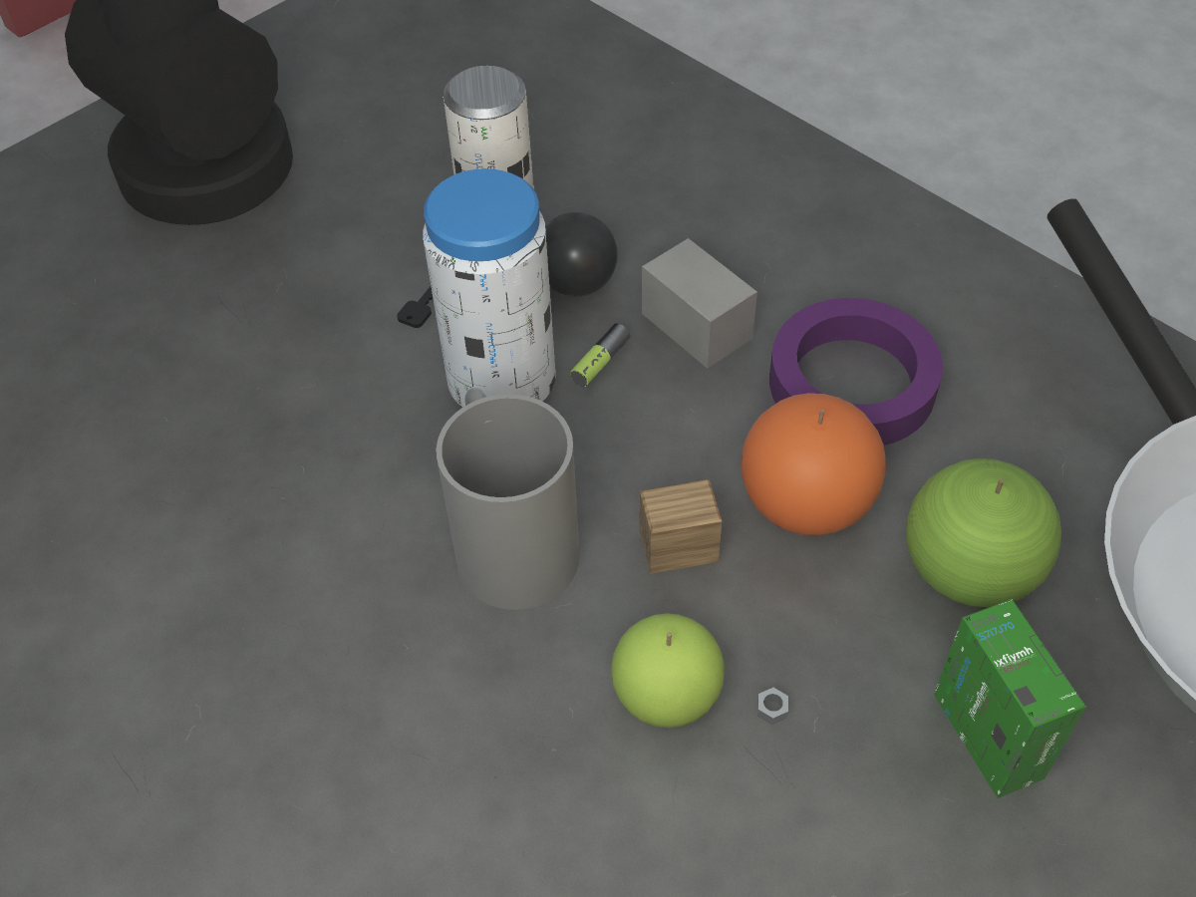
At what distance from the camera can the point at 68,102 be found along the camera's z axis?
2045 mm

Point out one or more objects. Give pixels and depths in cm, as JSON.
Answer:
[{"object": "jar", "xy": [490, 284], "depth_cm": 76.0}, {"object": "key", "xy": [416, 311], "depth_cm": 91.6}]

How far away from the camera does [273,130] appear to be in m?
0.989

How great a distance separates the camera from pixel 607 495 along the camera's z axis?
2.694 ft

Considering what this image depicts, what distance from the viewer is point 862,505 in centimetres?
75.9

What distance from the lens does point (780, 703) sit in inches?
28.70

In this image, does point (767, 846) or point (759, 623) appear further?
point (759, 623)

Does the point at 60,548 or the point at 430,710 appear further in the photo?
the point at 60,548

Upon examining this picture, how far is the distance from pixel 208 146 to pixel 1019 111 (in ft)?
4.618

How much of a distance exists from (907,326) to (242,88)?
482 mm

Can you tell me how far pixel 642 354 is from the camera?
89.2cm

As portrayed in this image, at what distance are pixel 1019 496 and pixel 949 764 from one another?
0.484 ft

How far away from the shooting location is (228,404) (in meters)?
0.873

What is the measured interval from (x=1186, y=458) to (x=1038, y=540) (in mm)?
147

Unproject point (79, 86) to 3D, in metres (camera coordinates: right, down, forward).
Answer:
(-0.800, -0.559, 2.069)

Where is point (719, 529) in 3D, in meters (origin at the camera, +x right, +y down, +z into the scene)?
(0.069, 0.046, 0.761)

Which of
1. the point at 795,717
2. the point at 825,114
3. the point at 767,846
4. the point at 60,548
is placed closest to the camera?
the point at 767,846

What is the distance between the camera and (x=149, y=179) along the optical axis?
0.958 meters
